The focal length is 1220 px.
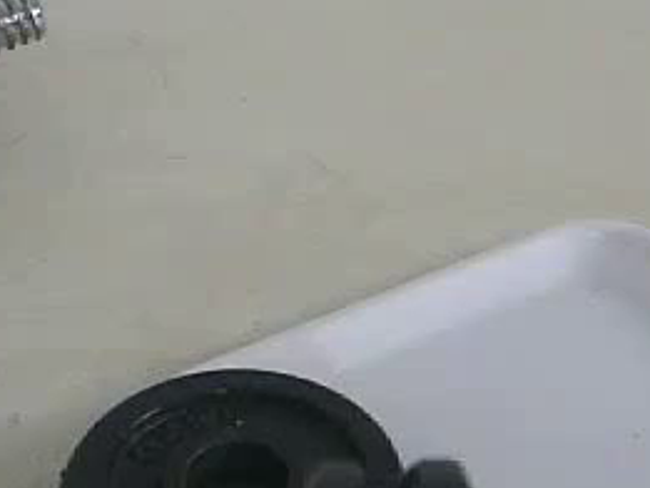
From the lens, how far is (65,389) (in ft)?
1.314

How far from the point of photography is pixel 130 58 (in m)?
0.583

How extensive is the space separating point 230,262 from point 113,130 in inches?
4.43

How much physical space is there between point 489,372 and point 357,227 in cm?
9.3

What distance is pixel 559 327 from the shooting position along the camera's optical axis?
40.3 centimetres

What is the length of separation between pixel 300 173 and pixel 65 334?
0.120 meters

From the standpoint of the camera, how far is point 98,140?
0.524 metres

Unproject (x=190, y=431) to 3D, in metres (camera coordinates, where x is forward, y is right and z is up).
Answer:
(0.346, -0.037, -0.052)

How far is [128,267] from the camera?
1.477ft

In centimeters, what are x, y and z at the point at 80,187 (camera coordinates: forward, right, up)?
(49.5, -9.7, 2.2)

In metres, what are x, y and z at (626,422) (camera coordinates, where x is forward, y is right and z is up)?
(0.366, 0.091, -0.054)

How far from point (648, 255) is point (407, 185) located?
10.2 centimetres

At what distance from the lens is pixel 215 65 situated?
56.9cm

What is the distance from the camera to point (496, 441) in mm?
364

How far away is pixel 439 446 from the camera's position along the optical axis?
364 millimetres

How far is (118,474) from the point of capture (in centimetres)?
33.2

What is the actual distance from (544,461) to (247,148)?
0.682ft

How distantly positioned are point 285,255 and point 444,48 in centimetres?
16.8
